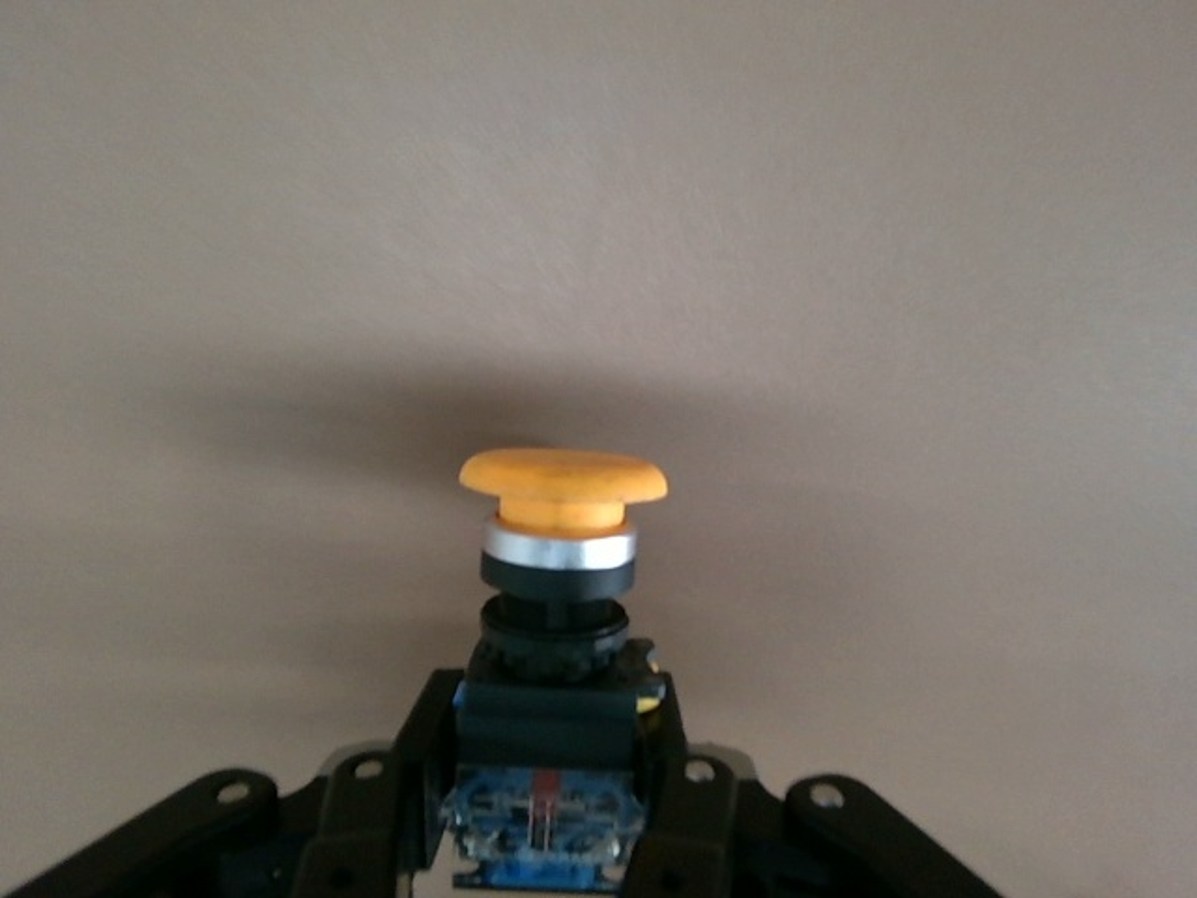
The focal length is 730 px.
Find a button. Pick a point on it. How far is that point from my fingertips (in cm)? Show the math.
Where the fingertips would meet: at (555, 715), depth ≈ 16.4 cm
Button: at (560, 492), depth ≈ 14.0 cm
Ahead = object depth - fingertip depth = 14.0 - 16.4 = -2.4 cm
Right of the fingertips ≈ 0.2 cm
Down from the fingertips ≈ -5.2 cm
Straight-line distance = √(ahead² + right² + down²) = √((-2.4)² + 0.2² + (-5.2)²) = 5.7 cm
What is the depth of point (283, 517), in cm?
20.7
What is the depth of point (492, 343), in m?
0.20
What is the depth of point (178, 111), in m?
0.18
